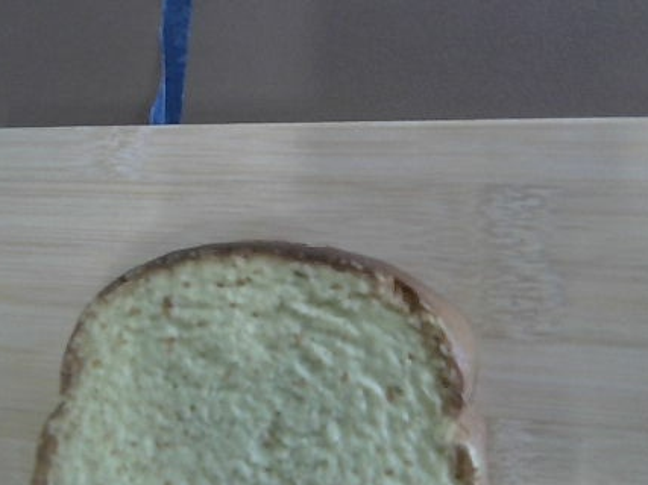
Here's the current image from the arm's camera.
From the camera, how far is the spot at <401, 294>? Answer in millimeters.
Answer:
161
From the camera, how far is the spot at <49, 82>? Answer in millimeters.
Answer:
232
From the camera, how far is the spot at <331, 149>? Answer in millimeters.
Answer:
189
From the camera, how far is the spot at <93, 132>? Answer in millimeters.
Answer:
208
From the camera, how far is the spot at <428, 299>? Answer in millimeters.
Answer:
162
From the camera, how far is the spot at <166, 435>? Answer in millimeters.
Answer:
173
